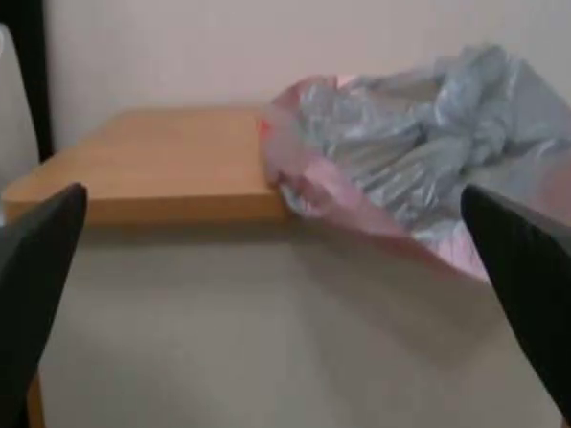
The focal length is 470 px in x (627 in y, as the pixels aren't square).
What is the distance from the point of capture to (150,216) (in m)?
0.28

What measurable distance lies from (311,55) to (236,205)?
1.206ft

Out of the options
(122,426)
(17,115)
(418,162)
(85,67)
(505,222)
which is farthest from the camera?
(85,67)

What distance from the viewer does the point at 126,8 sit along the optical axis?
571mm

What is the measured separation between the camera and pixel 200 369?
1.036 feet

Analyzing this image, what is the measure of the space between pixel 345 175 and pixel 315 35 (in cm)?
38.0

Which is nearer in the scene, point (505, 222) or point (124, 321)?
point (505, 222)

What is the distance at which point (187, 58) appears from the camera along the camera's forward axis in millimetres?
592

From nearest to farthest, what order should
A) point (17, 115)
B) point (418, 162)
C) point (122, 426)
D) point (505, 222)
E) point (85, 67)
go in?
1. point (505, 222)
2. point (418, 162)
3. point (122, 426)
4. point (17, 115)
5. point (85, 67)

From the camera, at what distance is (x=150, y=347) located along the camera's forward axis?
30.9cm

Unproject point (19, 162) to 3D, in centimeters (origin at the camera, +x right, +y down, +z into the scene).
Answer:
(-27.5, -4.0, 45.4)

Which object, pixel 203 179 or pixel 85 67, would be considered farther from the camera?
pixel 85 67

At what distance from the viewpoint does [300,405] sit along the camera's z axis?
0.33 meters

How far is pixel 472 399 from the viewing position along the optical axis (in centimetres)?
33.8

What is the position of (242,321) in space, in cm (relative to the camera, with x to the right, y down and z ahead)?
(-2.9, 5.2, 30.9)

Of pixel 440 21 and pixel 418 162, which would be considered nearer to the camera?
pixel 418 162

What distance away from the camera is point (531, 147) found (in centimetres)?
30.3

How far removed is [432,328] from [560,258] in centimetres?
23.7

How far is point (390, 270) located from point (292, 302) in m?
0.06

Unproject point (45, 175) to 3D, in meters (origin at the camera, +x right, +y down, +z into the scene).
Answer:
(-0.174, -0.021, 0.320)

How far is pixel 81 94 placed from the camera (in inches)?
23.23

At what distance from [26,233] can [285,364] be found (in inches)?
9.53

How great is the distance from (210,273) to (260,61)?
0.35 m
